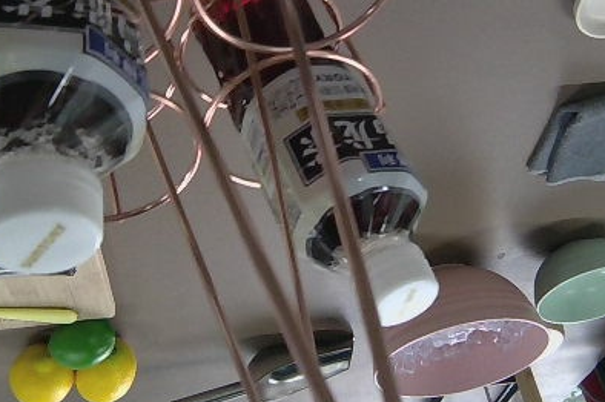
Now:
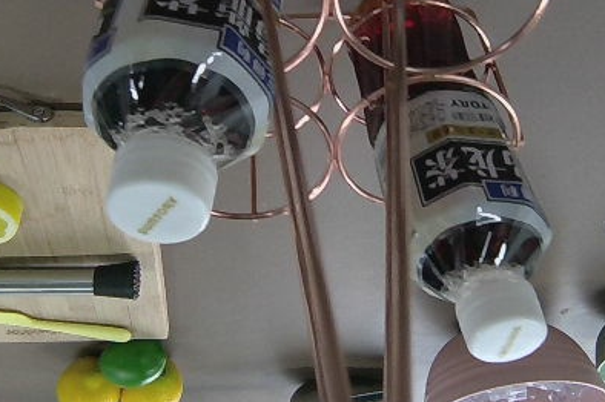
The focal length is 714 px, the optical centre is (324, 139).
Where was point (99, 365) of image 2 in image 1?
[48, 350]
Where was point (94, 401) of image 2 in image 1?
[47, 386]
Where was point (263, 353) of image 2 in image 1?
[213, 325]
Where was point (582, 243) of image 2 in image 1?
[506, 184]
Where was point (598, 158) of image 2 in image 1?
[507, 98]
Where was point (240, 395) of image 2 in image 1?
[197, 369]
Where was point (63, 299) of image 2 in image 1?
[2, 283]
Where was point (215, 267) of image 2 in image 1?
[151, 239]
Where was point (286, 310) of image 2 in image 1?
[229, 277]
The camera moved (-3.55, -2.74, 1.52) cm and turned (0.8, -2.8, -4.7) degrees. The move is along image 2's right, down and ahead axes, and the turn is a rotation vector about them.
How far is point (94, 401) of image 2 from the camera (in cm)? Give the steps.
In image 1: (47, 386)
Lens distortion: small
Without the rotation = (47, 386) rotated by (-0.8, 2.8, 4.7) degrees = (66, 371)
Shift in y = 371 − 401 = -30 px
Pixels from centre = 371 − 139 = 232 px
Depth = (focal length × move down − pixels from centre × move ahead) ÷ shift = (714 × (-2.74) − 232 × 1.52) ÷ (-30) = (-1956.36 − 352.64) ÷ (-30) = -2309 ÷ (-30) = 77.0 cm
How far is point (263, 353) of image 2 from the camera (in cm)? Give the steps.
In image 1: (213, 325)
Lens distortion: small
Without the rotation = (213, 325) rotated by (-0.8, 2.8, 4.7) degrees = (233, 326)
Shift in x = 233 − 263 = -30 px
Pixels from centre = 233 − 324 = -91 px
Depth = (focal length × move right − pixels from centre × move ahead) ÷ shift = (714 × (-3.55) − (-91) × 1.52) ÷ (-30) = (-2534.7 − (-138.32)) ÷ (-30) = -2396.38 ÷ (-30) = 79.9 cm
